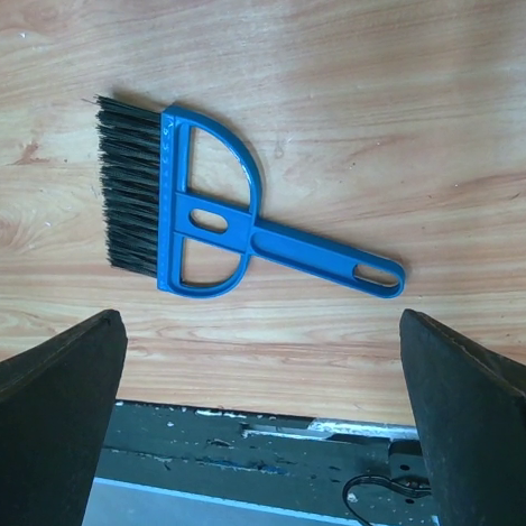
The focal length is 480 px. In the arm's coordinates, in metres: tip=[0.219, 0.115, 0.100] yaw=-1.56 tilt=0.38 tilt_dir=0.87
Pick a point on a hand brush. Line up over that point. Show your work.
Hand brush: pixel (150, 200)
Going straight down, the gripper lands at: (308, 187)
Offset right in the picture: about -0.079 m
Offset up in the picture: about -0.016 m
Picture right, in the arm's axes = (cos(yaw), sin(yaw)) = (cos(-1.56), sin(-1.56)) = (0.011, -1.000)
Picture up, in the arm's axes = (-sin(yaw), cos(yaw)) = (1.000, 0.011)
Move = offset right * picture right + offset up * picture up = -0.079 * (0.011, -1.000) + (-0.016) * (1.000, 0.011) = (-0.017, 0.079) m
Target = tip + move = (0.219, 0.115) + (-0.017, 0.079) = (0.202, 0.194) m
Length of the move = sqrt((-0.017)^2 + 0.079^2) = 0.081 m
Already lined up (within 0.02 m)? 0.081 >= 0.02, so no
